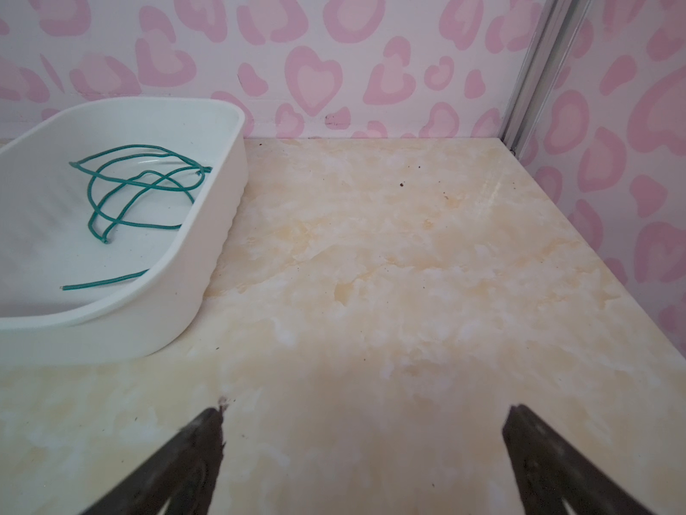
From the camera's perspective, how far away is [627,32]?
271 millimetres

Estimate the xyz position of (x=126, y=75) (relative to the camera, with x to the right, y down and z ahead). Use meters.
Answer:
(-0.261, -0.207, 0.372)

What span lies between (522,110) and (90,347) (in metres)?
0.511

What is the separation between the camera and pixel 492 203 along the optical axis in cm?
30.3

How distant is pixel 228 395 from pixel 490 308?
7.59 inches

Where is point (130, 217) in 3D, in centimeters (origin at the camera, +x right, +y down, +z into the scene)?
(-19.2, -3.4, 27.8)

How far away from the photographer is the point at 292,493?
14.7 cm

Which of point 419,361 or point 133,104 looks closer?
point 419,361

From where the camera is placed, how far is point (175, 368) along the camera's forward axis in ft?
0.626

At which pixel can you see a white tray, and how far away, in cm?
[203,249], 20.3 cm

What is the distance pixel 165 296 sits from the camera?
169 millimetres

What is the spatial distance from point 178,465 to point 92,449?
13.6cm

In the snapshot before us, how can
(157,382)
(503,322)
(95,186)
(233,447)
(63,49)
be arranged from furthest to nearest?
1. (63,49)
2. (95,186)
3. (503,322)
4. (157,382)
5. (233,447)

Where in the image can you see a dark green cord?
(148, 186)

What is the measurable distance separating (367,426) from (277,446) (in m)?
0.051

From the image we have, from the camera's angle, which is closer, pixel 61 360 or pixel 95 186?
pixel 61 360

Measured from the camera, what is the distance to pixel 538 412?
0.551ft

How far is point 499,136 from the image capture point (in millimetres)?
429

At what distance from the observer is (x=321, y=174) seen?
336 millimetres
